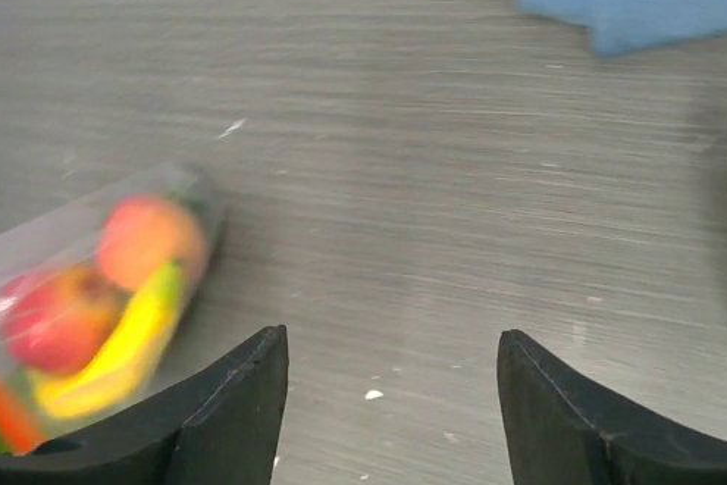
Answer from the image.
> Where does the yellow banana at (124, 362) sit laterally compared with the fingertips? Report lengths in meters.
0.179 m left
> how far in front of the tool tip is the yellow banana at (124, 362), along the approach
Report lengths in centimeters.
around 11.3 cm
